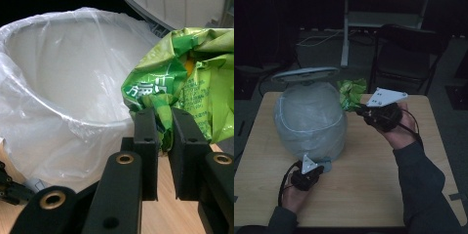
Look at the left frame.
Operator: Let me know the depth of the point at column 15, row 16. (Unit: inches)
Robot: 49.2 in
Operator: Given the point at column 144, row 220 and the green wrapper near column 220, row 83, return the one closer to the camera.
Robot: the green wrapper near column 220, row 83
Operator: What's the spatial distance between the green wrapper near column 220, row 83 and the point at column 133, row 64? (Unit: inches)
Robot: 8.7 in
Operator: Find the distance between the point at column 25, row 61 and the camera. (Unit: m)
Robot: 0.260 m
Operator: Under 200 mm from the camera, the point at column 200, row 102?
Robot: yes
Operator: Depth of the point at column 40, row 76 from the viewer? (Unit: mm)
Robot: 298 mm
